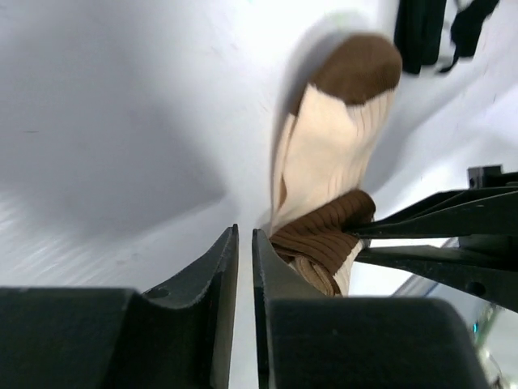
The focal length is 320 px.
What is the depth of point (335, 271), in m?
0.175
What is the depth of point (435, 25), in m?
0.190
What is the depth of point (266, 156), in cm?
17.4
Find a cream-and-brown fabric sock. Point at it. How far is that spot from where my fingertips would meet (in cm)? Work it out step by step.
Where the fingertips would meet: at (245, 234), depth ~ 14.9 cm
Cream-and-brown fabric sock: at (332, 129), depth ~ 17.3 cm
Ahead = object depth - fingertip depth = 17.3 - 14.9 = 2.4 cm
Right of the fingertips ~ 4.7 cm
Down from the fingertips ~ -5.4 cm
Straight-line distance = sqrt(ahead**2 + right**2 + down**2) = sqrt(2.4**2 + 4.7**2 + (-5.4)**2) = 7.6 cm
